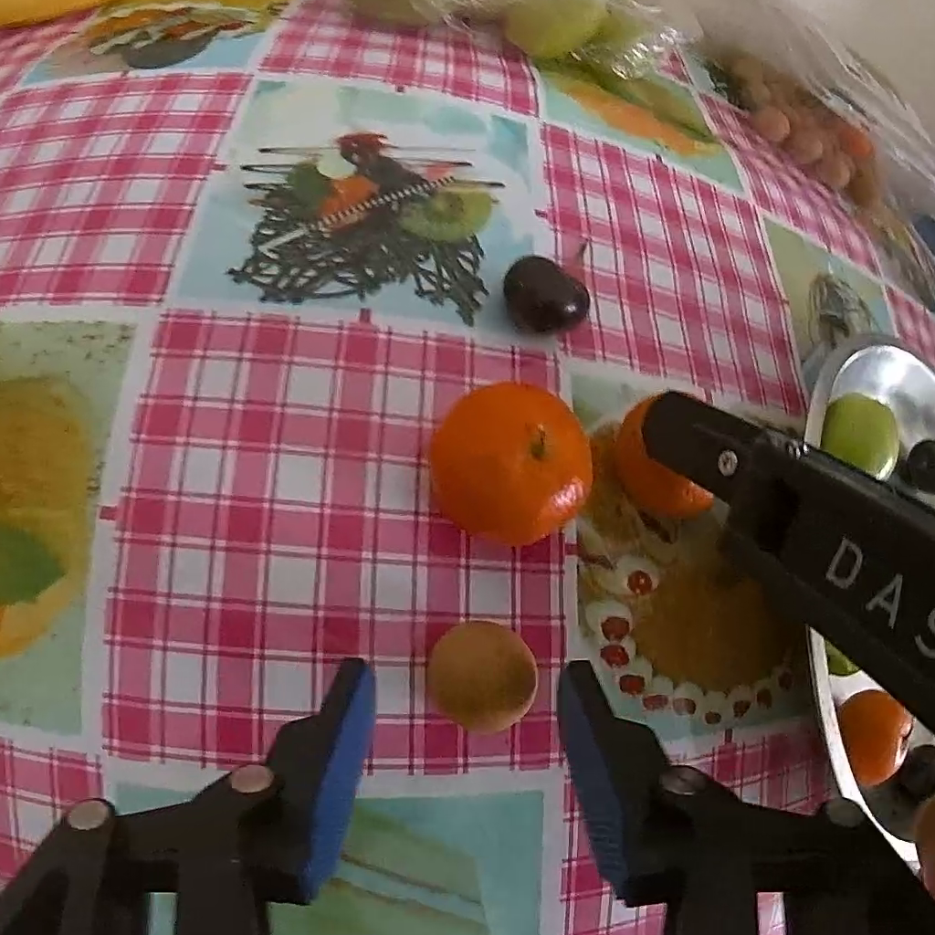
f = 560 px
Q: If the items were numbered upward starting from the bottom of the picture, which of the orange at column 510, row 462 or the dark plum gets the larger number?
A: the dark plum
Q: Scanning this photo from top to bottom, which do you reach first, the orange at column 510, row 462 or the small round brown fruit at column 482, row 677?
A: the orange
